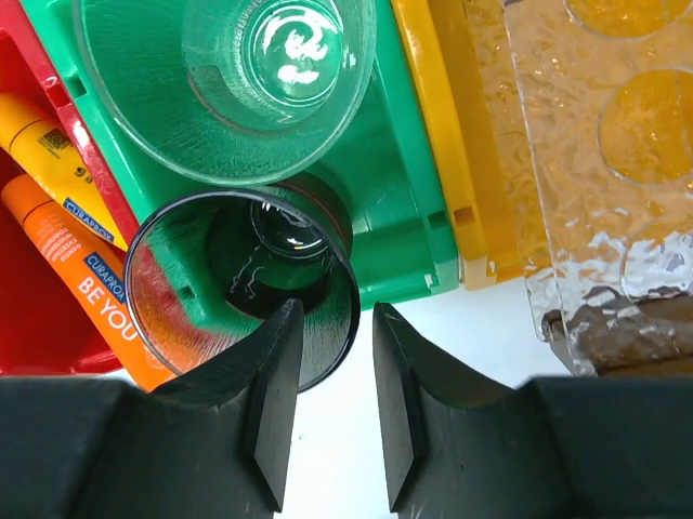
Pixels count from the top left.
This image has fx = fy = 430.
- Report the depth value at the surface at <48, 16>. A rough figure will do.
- Roughly 15 cm
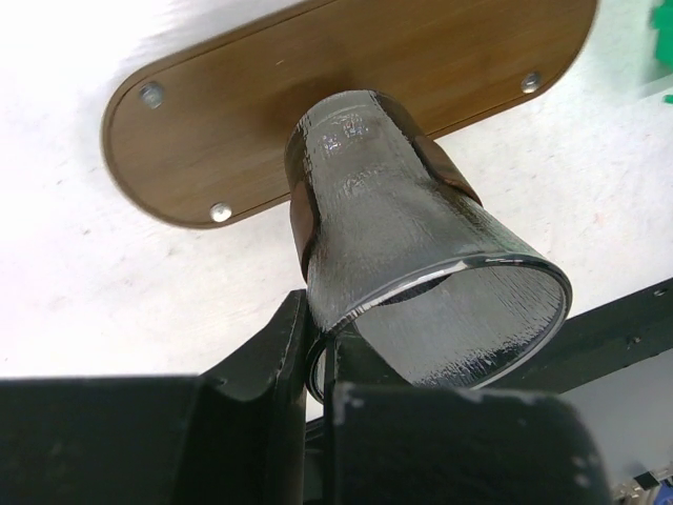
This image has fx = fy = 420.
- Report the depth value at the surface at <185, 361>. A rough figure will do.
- Roughly 35 cm
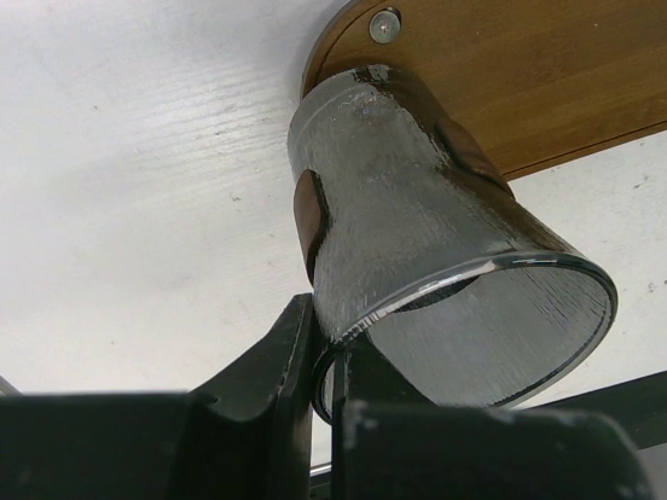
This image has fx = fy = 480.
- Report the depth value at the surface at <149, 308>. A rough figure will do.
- Roughly 28 cm
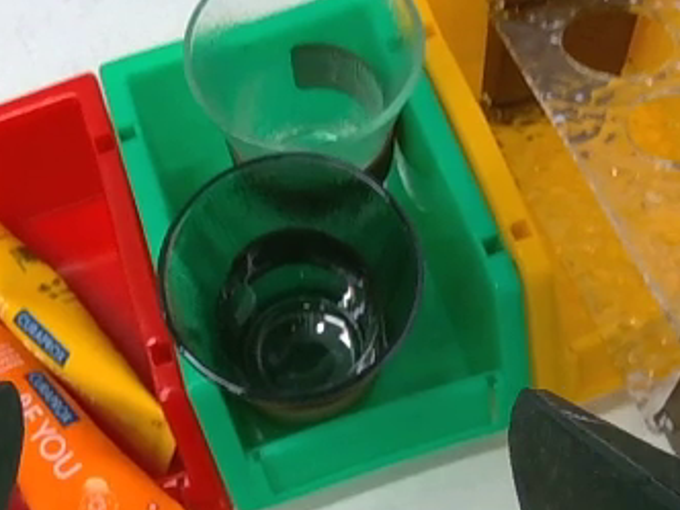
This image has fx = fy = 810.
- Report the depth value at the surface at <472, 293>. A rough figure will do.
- Roughly 31 cm
